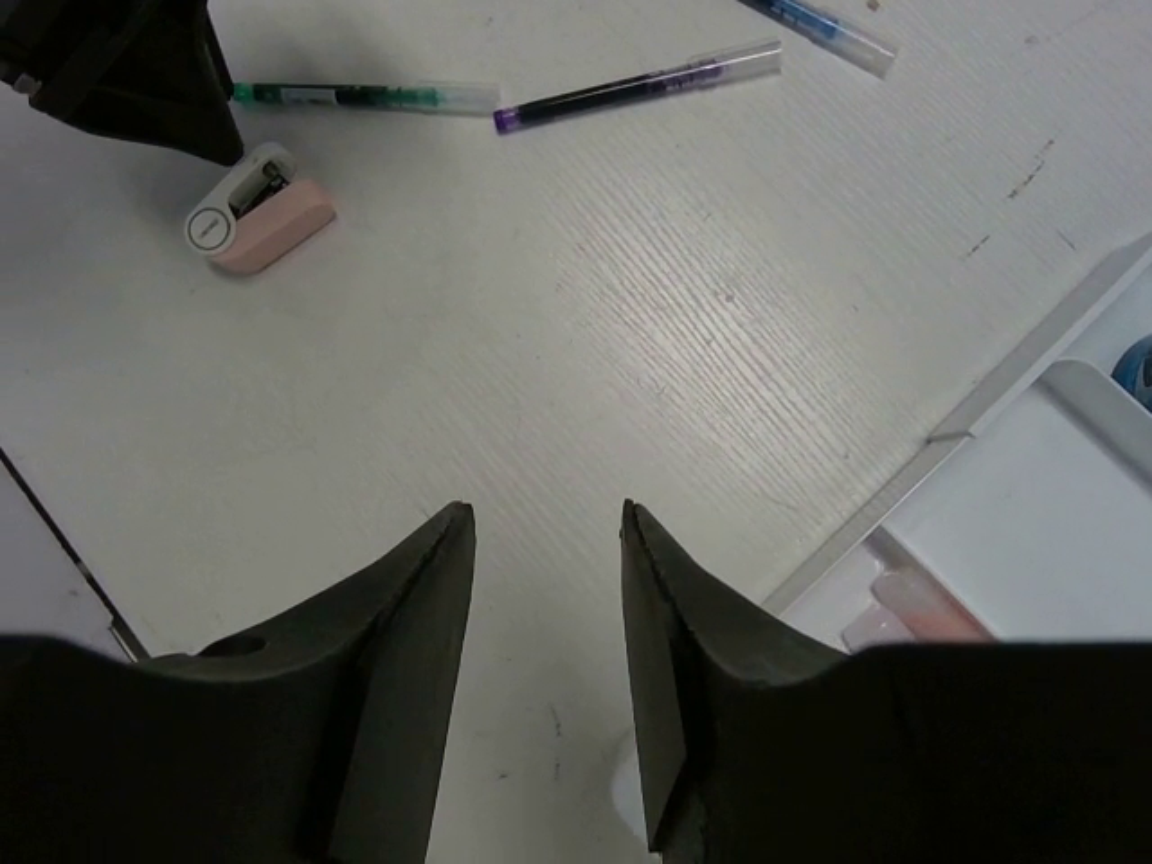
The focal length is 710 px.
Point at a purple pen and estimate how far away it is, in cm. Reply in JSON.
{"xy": [749, 62], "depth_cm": 33.9}
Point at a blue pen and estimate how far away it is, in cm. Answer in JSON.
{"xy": [830, 31], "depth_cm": 33.5}
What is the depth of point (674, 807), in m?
0.077
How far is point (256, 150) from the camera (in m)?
0.342
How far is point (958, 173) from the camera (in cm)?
32.5
